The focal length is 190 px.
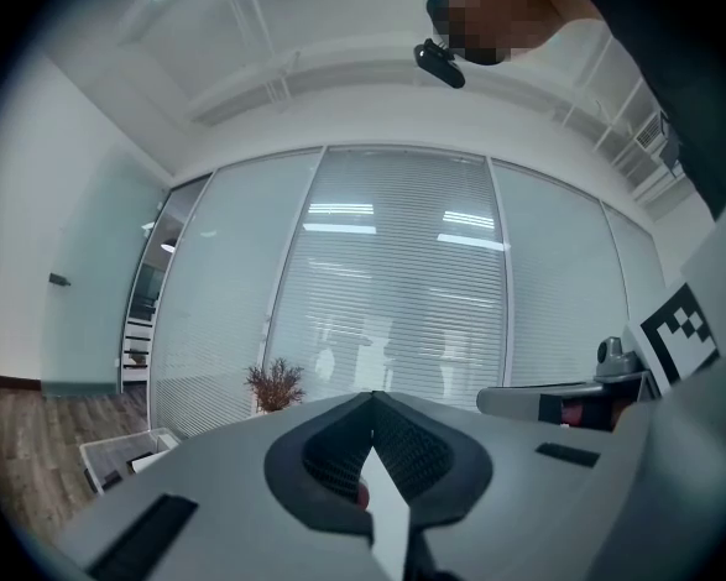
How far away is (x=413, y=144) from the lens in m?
1.029

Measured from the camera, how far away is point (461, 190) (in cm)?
91.1

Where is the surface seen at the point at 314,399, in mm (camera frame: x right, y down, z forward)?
(-215, 475, 730)

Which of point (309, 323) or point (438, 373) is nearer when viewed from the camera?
point (438, 373)

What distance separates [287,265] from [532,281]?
1.239m

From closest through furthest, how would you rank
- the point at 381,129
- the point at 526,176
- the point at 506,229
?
the point at 506,229
the point at 526,176
the point at 381,129

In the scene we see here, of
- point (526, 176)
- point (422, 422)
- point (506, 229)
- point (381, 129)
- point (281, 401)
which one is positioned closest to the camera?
point (422, 422)

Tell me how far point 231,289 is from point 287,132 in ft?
4.511

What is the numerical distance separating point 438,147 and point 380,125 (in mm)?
487

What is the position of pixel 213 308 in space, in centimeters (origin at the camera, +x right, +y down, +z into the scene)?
(-86.0, 9.5, 91.7)

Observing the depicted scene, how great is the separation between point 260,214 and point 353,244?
25.70 inches

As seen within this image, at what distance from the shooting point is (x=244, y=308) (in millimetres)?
886

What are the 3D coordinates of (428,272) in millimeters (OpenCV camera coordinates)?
(297, -83, 814)

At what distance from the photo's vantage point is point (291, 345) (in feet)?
2.657

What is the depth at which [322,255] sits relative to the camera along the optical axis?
2.978 ft

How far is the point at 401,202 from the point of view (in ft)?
3.062

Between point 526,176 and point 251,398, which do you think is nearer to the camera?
point 251,398

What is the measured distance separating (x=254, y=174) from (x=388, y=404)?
1.660m

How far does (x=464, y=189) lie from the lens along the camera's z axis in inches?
35.90

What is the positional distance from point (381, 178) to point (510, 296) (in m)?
0.926

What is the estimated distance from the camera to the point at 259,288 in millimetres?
904

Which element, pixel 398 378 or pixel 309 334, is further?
pixel 309 334

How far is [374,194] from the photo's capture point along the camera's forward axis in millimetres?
969
